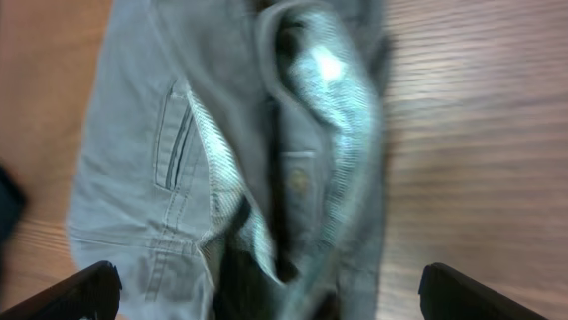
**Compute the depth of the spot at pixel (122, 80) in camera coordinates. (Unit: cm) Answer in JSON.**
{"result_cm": 27}

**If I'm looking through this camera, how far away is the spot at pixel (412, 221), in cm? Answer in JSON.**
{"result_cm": 23}

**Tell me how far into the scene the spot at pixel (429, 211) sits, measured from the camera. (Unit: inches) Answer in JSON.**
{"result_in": 9}

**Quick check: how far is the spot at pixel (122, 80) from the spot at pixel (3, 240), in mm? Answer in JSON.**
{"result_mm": 335}

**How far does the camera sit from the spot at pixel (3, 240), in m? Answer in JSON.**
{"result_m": 0.42}

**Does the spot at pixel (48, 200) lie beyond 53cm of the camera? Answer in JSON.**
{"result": false}

